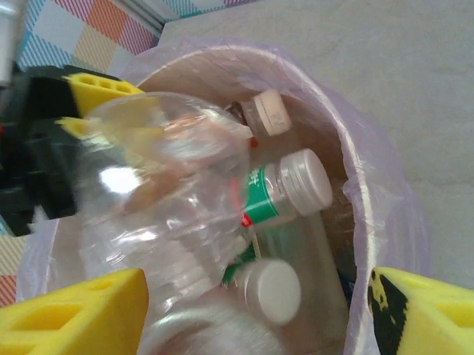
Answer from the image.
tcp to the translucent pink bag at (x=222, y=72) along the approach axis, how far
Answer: 6.8 in forward.
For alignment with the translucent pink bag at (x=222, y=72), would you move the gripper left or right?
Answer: The answer is left.
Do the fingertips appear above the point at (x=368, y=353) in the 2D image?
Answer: Yes.
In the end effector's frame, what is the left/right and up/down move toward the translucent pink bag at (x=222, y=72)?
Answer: It's 1.0 in left and 1.2 in up in the gripper's frame.
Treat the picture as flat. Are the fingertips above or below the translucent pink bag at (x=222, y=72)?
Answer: In the picture, the fingertips are below the translucent pink bag at (x=222, y=72).
